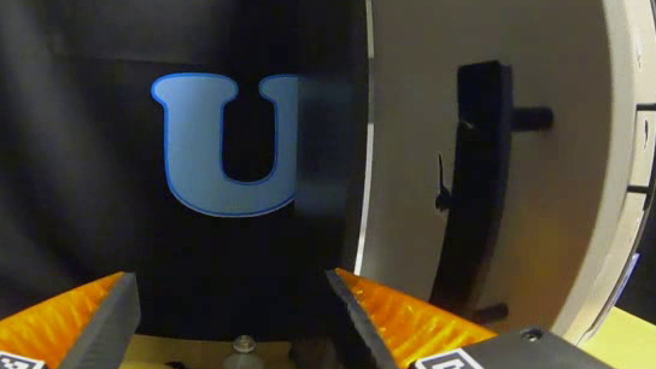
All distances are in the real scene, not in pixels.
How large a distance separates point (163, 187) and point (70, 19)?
0.40 meters

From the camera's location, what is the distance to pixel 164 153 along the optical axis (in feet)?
2.10

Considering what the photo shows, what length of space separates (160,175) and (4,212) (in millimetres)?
340

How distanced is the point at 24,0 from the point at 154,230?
567 mm

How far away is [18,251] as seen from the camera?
582 millimetres

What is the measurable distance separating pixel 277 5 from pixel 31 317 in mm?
701

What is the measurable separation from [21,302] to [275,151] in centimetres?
66.5

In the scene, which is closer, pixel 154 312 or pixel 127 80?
pixel 127 80

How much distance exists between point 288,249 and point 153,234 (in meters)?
0.27

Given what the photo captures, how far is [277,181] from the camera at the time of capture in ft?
2.37

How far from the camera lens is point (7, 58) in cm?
48.3

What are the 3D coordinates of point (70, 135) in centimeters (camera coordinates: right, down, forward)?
(-45.3, -8.0, 57.1)

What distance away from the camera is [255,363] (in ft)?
1.87

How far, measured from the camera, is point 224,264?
73.8 cm

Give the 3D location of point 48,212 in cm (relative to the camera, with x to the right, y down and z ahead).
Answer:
(-50.9, 9.1, 59.0)

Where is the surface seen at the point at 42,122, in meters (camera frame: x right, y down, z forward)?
(-0.505, -0.103, 0.544)

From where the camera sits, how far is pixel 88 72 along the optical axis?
0.55 metres

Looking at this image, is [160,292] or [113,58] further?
[160,292]

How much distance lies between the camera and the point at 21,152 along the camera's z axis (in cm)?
54.1

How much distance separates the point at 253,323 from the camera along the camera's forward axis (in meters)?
0.80

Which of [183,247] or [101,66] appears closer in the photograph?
[101,66]
